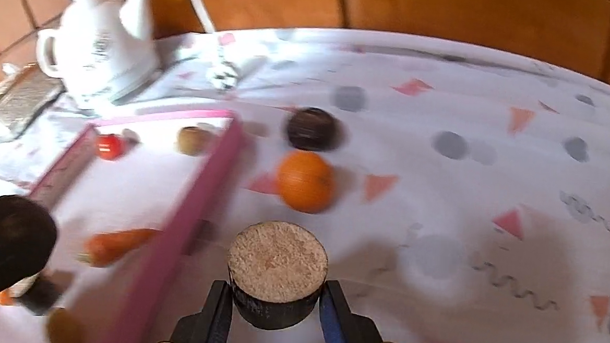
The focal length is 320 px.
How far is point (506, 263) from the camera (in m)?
0.161
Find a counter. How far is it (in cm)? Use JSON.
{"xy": [516, 163], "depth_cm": 21.2}
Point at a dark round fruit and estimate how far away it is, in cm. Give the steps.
Position in the image: (312, 129)
Edge pixels: (285, 129), (338, 129)
Size in pixels = 338 − 285 = 53 px
Physical size ≈ 4.3 cm
Depth = focal length × physical size ÷ size in pixels = 320 × 4.3 ÷ 53 = 26.0 cm
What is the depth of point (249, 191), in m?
0.231
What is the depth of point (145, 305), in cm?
16.5
